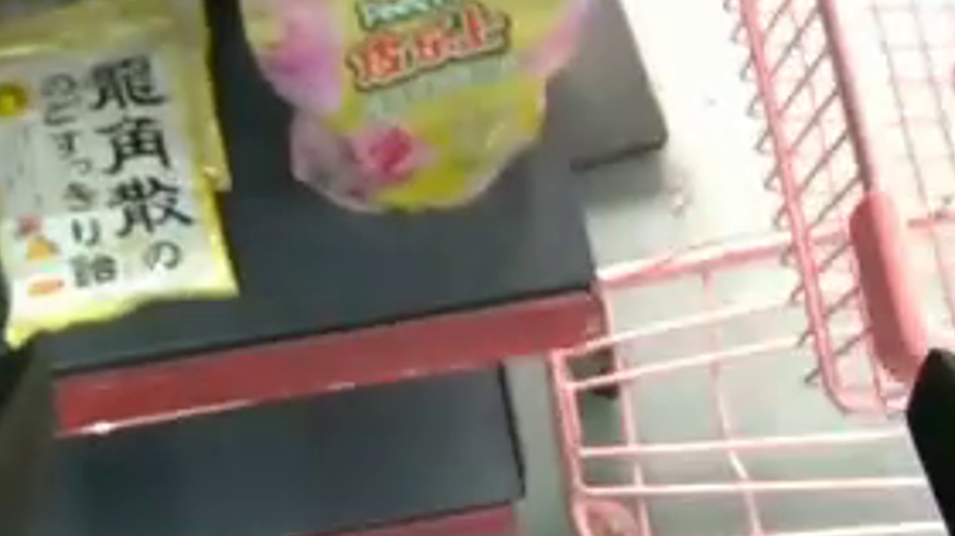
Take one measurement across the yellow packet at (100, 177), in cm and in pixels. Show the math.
True size: about 18.3 cm
Opposite edges: (62, 4), (129, 307)
Apparent size = sqrt((129 - 62)^2 + (307 - 4)^2) = 310 px
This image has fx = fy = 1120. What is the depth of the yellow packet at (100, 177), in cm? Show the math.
Distance from the camera = focal length * true size / apparent size = 1120 * 18.3 / 310 = 66.1 cm
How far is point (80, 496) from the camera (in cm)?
101.0
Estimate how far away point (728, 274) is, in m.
1.202
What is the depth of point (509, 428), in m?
1.059
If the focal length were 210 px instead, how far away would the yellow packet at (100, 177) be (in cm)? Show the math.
Distance from the camera = focal length * true size / apparent size = 210 * 18.3 / 310 = 12.4 cm
